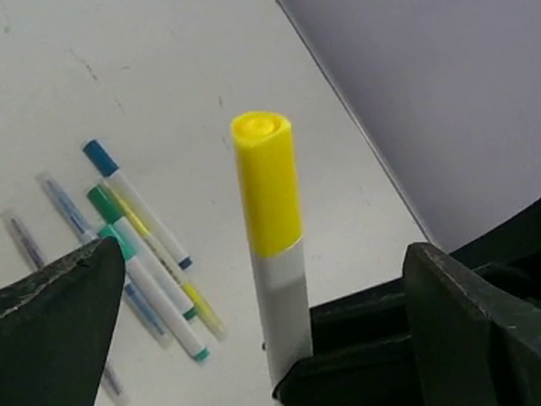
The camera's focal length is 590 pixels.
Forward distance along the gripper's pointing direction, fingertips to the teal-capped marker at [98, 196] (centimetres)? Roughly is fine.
19 centimetres.
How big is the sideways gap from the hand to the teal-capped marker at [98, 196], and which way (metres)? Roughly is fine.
Left by 0.13 metres.
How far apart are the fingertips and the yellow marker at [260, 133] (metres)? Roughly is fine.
0.04 metres.
